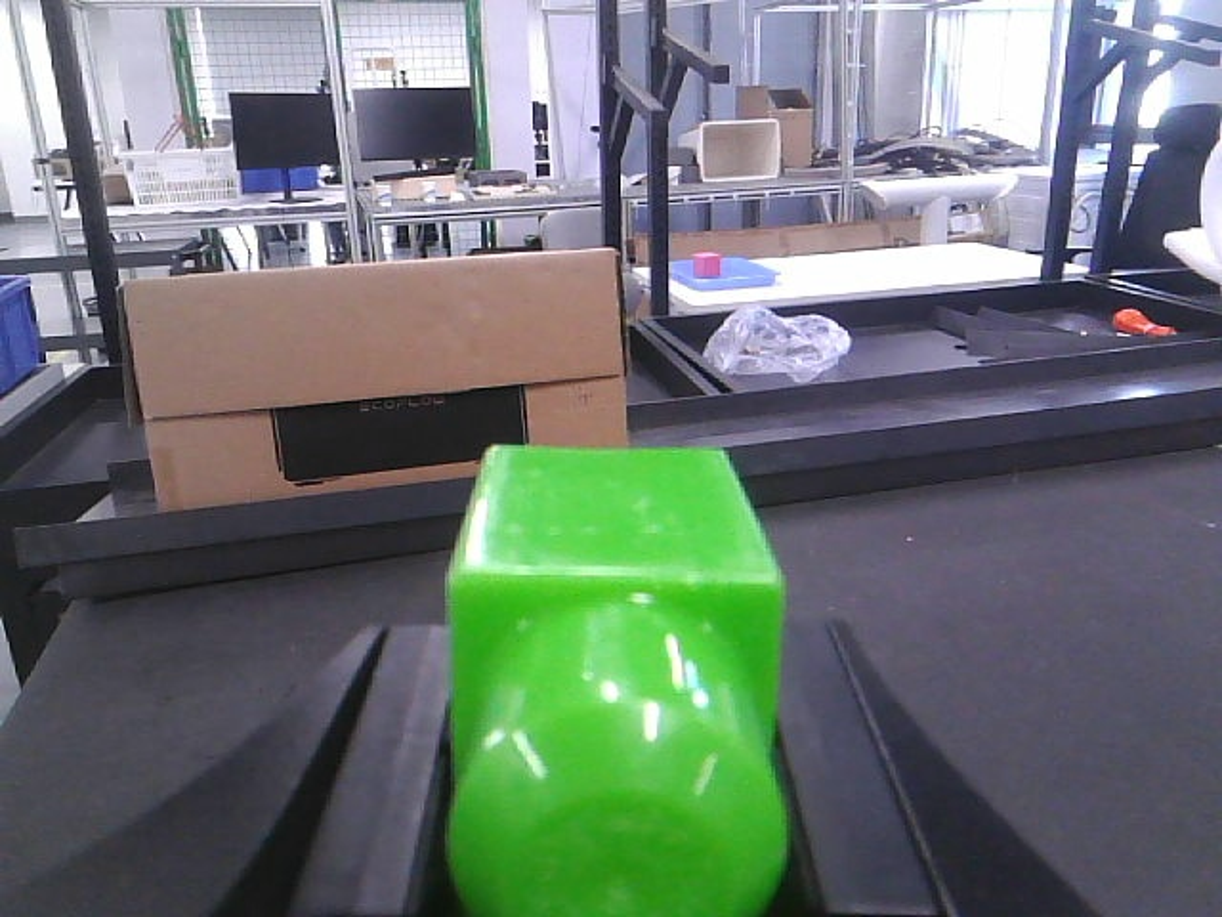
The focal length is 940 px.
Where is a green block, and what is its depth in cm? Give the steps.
Pixel: (617, 575)
Endpoints: (451, 681), (778, 681)
Span in pixels = 778 − 451 = 327 px
Real span ≈ 3.0 cm
Distance = focal length × real span / span in pixels = 940 × 3.0 / 327 = 8.6 cm
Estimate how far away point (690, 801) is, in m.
0.076
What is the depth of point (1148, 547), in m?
0.889
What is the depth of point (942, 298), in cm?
202.1
